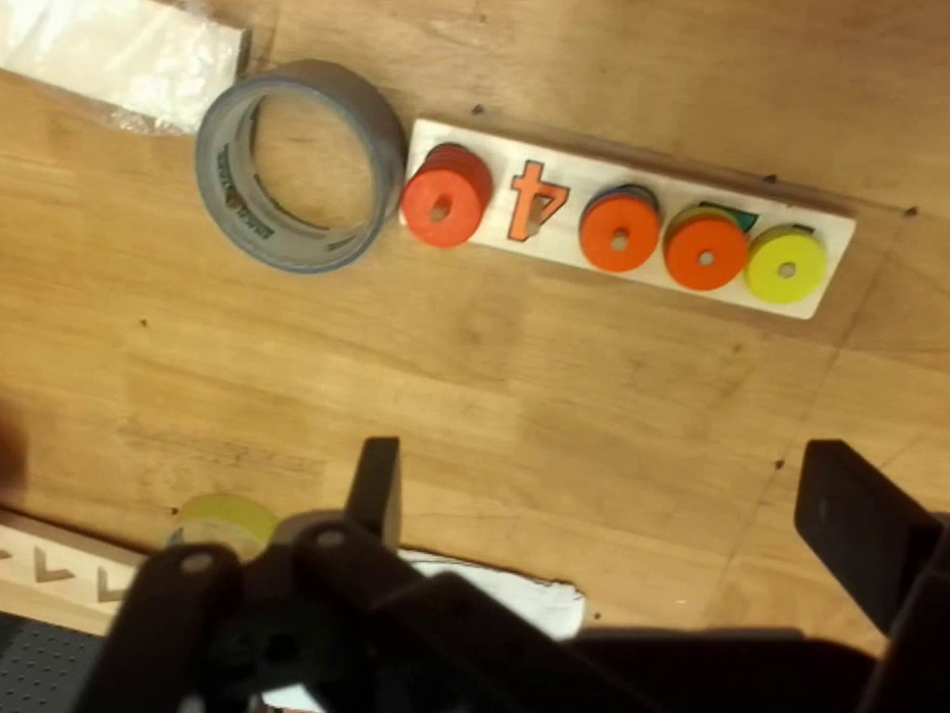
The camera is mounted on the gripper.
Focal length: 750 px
**Question:** Is the tape roll seen at (298, 246) less than 200 millimetres wide?
1. Yes 2. No
**Answer:** 1

**Question:** In which horizontal direction must the tape roll seen at (298, 246) be translated to be centred in the frame?
1. left 2. right
**Answer:** 2

